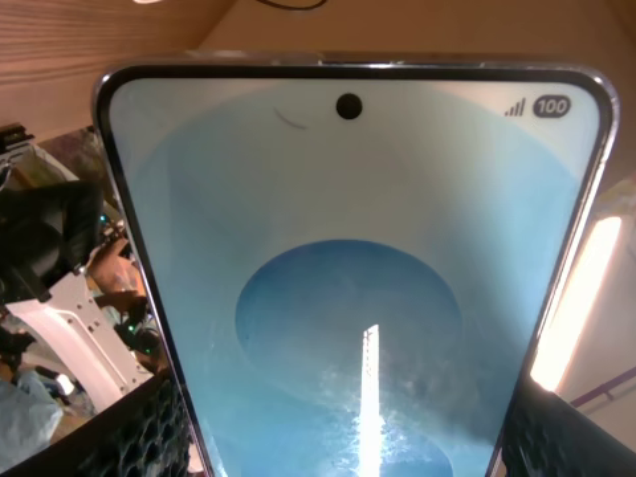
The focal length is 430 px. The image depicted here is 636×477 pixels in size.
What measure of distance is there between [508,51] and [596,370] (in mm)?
1836

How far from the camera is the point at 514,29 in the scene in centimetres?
71.0

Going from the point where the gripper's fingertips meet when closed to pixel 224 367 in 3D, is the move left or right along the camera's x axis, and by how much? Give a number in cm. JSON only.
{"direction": "left", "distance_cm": 2.4}

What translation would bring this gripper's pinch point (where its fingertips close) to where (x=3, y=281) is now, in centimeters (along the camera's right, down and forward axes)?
(-31.6, 0.9, 34.9)

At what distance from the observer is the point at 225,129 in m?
0.064

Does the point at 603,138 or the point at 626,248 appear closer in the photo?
the point at 603,138

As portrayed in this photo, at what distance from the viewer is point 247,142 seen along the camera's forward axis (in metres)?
0.064

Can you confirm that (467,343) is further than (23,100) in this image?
No

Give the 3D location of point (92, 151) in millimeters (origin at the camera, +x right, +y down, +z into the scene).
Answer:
(-992, -383, 1959)

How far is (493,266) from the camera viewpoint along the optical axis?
0.071 m

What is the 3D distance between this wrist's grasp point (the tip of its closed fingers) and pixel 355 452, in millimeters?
14

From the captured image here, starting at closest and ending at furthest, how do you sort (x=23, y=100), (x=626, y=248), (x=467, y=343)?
(x=467, y=343), (x=23, y=100), (x=626, y=248)

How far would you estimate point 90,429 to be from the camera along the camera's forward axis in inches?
2.65

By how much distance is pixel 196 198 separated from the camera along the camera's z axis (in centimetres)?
6.9

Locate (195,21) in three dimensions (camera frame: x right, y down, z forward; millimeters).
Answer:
(-199, -355, 717)

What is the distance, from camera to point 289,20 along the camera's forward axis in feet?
2.537

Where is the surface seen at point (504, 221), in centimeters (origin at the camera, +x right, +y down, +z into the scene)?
(3.0, -0.3, 6.7)

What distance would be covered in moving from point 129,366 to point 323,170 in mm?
553

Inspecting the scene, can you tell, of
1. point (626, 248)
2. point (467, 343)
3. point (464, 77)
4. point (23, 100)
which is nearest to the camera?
point (464, 77)

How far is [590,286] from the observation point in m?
1.738

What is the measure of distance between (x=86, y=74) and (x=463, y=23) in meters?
0.590

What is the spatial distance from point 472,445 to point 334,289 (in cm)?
5.0

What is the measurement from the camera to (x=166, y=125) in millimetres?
64

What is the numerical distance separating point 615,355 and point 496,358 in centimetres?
233.9

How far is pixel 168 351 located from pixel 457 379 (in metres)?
0.057

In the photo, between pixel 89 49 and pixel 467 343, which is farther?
pixel 89 49

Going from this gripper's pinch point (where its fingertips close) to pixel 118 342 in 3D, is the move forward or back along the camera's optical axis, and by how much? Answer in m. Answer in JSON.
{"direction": "forward", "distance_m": 0.434}
